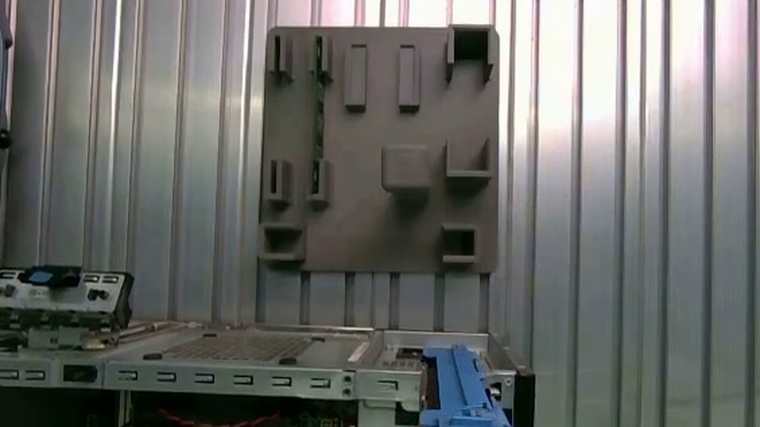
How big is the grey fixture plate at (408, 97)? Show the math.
True span ≈ 21.2 cm
Edges: (378, 28), (378, 270)
Span in the image = 270 - 28 = 242 px
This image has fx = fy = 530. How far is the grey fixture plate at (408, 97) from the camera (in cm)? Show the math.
Distance = focal length × true span / span in the image = 530 × 21.2 / 242 = 46.4 cm
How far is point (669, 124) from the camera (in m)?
0.48
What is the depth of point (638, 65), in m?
0.48
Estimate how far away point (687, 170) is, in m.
0.48
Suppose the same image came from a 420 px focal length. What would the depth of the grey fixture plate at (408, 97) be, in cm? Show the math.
Distance = focal length × true span / span in the image = 420 × 21.2 / 242 = 36.8 cm
